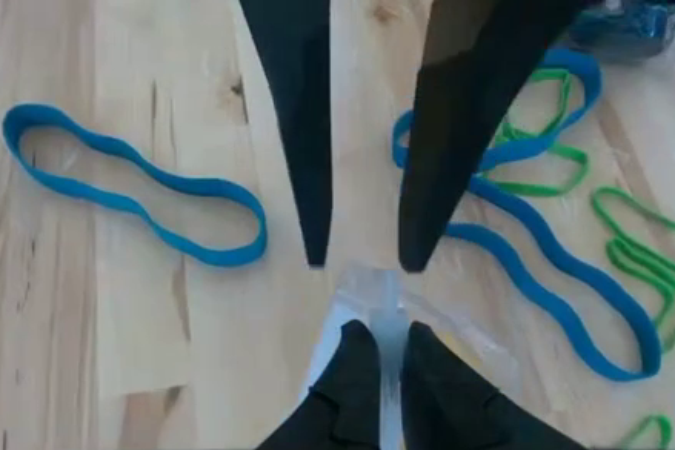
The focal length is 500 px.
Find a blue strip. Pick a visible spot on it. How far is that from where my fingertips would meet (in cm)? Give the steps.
Where the fingertips would meet: pixel (393, 360), depth ≈ 10.9 cm
Blue strip: pixel (28, 115), depth ≈ 27.7 cm
Ahead = object depth - fingertip depth = 27.7 - 10.9 = 16.8 cm
Right of the fingertips ≈ -18.9 cm
Down from the fingertips ≈ -10.8 cm
Distance = sqrt(ahead^2 + right^2 + down^2) = sqrt(16.8^2 + (-18.9)^2 + (-10.8)^2) = 27.5 cm
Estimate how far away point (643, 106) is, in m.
0.327
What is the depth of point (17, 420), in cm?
22.2
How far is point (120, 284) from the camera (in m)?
0.251
